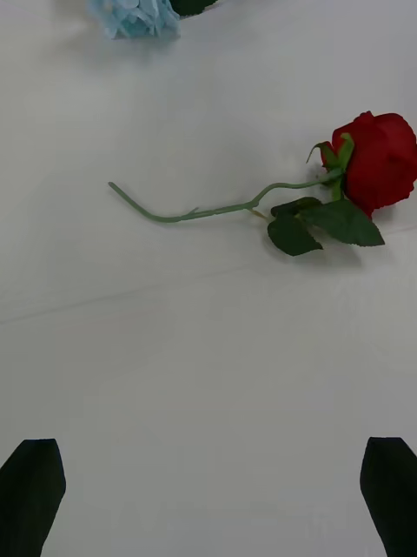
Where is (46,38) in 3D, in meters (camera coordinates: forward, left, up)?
(0.468, 0.218, 0.334)

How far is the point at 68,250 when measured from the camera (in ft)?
1.142

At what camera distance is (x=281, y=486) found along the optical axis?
256 mm

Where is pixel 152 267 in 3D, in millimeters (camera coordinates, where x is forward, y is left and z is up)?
(330, 50, 12)

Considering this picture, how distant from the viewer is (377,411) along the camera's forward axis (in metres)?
0.266

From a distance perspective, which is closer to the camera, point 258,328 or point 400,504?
point 400,504

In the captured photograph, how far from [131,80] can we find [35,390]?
37.1 cm

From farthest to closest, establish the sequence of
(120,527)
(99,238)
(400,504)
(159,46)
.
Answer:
1. (159,46)
2. (99,238)
3. (120,527)
4. (400,504)

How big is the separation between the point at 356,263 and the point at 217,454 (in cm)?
20.3

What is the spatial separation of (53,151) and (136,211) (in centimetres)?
13.8

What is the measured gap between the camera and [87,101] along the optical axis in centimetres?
41.7

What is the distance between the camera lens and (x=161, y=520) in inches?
10.16

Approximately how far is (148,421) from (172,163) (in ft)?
0.850

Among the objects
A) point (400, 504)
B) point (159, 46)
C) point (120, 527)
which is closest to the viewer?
point (400, 504)

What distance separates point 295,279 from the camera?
0.309 metres

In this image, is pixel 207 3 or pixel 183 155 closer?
pixel 183 155

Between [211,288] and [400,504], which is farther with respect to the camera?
[211,288]

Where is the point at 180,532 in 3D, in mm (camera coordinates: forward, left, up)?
(254, 18, -190)

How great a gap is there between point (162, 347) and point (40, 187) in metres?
0.232

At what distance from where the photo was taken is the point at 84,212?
0.361 meters

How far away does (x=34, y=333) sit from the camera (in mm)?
322

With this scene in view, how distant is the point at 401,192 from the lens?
28.7 cm

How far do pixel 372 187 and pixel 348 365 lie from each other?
0.151 meters
